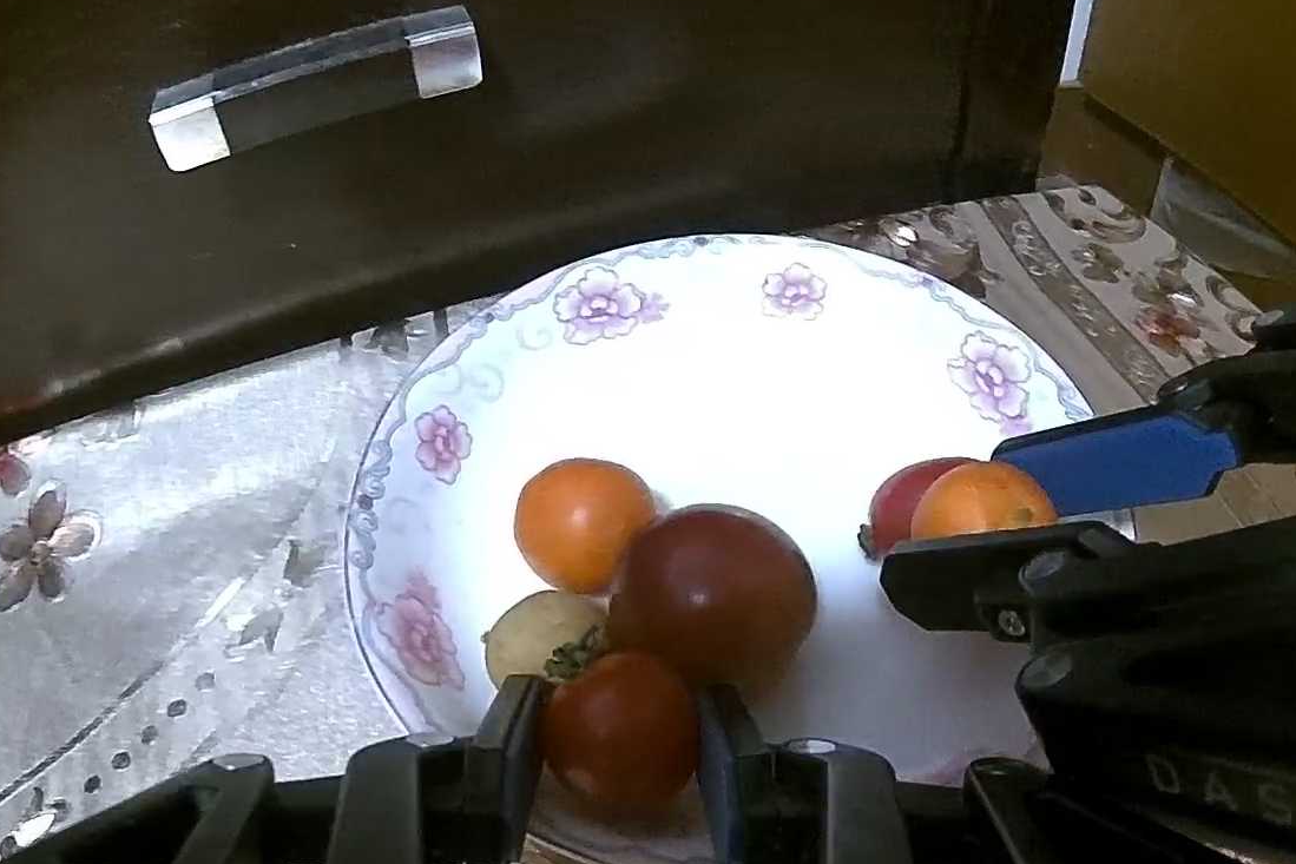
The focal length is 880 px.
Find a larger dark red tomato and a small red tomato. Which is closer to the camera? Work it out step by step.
Larger dark red tomato: pixel (717, 593), depth ≈ 15.8 cm
Small red tomato: pixel (618, 731), depth ≈ 13.7 cm
Depths: 13.7 < 15.8
Answer: small red tomato
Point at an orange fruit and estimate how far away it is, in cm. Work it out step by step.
Location: (579, 523)
Opposite edges: (540, 578), (616, 463)
Size in the image = sqrt((616 - 540)^2 + (578 - 463)^2) = 138 px
True size ≈ 3.0 cm
Depth = focal length * true size / size in the image = 880 * 3.0 / 138 = 19.1 cm
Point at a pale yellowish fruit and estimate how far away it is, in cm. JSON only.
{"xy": [535, 632], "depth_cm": 16.6}
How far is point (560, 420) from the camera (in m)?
0.233
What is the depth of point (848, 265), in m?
0.235
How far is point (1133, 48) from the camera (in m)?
0.656
